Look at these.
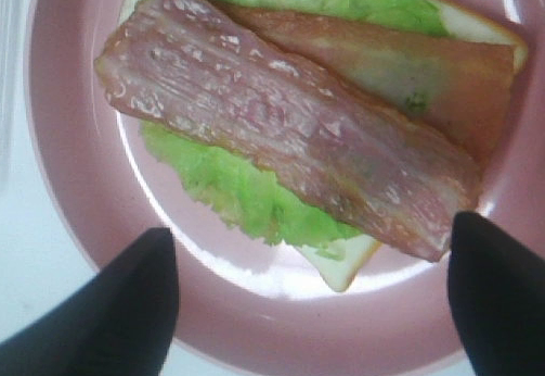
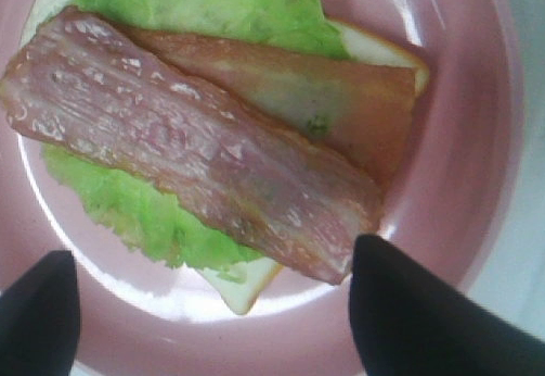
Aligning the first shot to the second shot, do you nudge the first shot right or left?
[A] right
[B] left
[B] left
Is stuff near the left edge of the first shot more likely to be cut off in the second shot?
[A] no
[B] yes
[B] yes
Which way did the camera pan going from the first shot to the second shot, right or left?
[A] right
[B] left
[A] right
